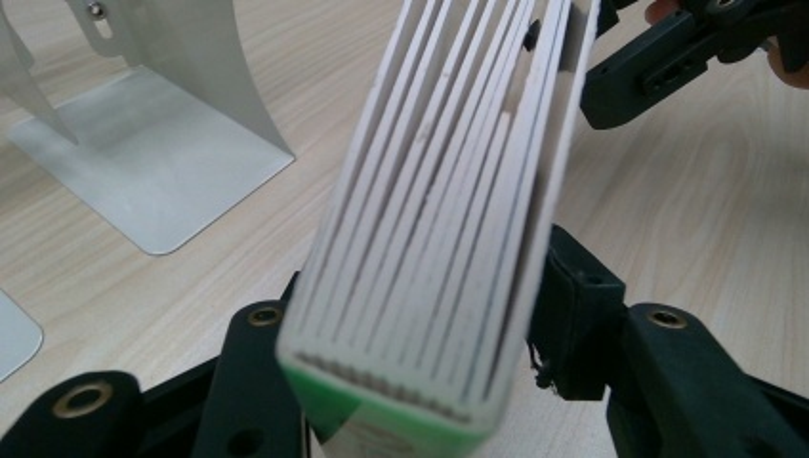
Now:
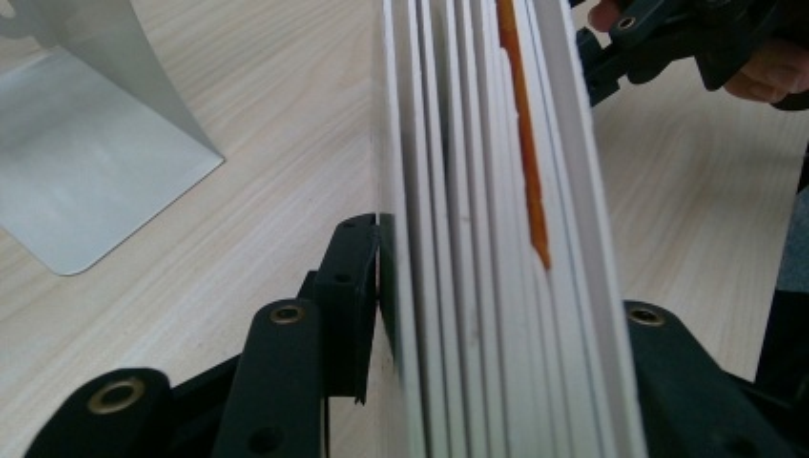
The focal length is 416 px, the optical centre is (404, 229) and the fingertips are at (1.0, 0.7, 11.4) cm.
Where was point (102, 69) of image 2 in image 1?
[181, 83]
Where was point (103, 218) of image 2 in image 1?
[188, 207]
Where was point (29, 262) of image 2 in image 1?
[123, 243]
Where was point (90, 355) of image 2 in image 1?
[183, 325]
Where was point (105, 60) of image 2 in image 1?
[188, 73]
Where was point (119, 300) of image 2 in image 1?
[206, 277]
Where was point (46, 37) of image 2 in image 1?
[133, 57]
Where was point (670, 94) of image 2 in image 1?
[699, 109]
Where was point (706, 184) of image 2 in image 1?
[743, 191]
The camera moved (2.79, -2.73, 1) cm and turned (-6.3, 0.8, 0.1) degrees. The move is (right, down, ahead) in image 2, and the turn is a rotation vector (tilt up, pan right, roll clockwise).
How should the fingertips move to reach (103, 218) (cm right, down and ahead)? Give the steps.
In image 1: (188, 207)
Lens distortion: small
Without the rotation = (188, 207) rotated by (6.3, -0.8, -0.1) degrees = (178, 161)
Shift in x = 178 - 103 = 75 px
Pixels from centre = 178 - 404 = -226 px
Depth = (focal length * move right - pixels from centre * move ahead) / shift = (416 * 2.79 - (-226) * 1) / 75 = (1160.64 - (-226)) / 75 = 1386.64 / 75 = 18.5 cm
Right of the camera = (x - centre x) * depth / focal length = (103 - 404) * 18.5 / 416 = -13.4 cm
Down from the camera = (y - centre y) * depth / focal length = (218 - 229) * 18.5 / 416 = -0.5 cm
From the fingertips = (right, down, depth) - fingertips = (-13.4, -0.5, 18.5) - (1.0, 0.7, 11.4) = (-14.4, -1.2, 7.1) cm
Is that point where the fingertips would close? no
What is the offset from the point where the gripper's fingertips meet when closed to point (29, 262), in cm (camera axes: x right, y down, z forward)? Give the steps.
In image 1: (123, 243)
Lens distortion: small
Without the rotation = (123, 243) rotated by (6.3, -0.8, -0.1) degrees = (114, 198)
Shift in x = 114 - 29 = 85 px
Pixels from centre = 114 - 404 = -290 px
Depth = (focal length * move right - pixels from centre * move ahead) / shift = (416 * 2.79 - (-290) * 1) / 85 = (1160.64 - (-290)) / 85 = 1450.64 / 85 = 17.1 cm
Right of the camera ≈ -15.6 cm
Down from the camera ≈ 1.4 cm
From the fingertips = (right, down, depth) - fingertips = (-15.6, 1.4, 17.1) - (1.0, 0.7, 11.4) = (-16.6, 0.7, 5.7) cm
Is that point where the fingertips would close? no
